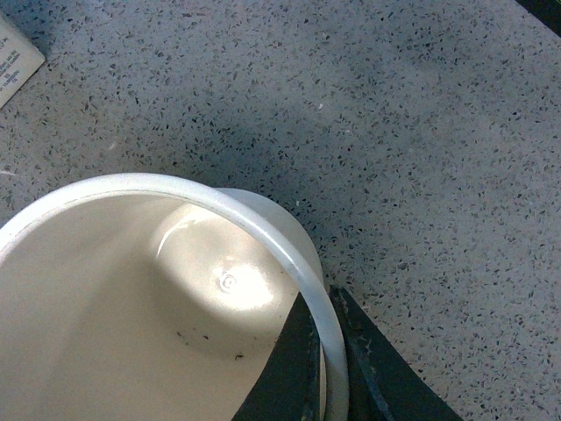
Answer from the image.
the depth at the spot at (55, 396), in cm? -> Its depth is about 10 cm.
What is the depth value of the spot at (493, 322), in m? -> Its depth is about 0.18 m.
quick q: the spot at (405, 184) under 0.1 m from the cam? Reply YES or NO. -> NO
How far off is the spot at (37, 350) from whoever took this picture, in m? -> Close to 0.09 m.
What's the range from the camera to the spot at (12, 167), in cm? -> Estimated at 18 cm.
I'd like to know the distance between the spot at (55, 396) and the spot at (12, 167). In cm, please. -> They're about 13 cm apart.
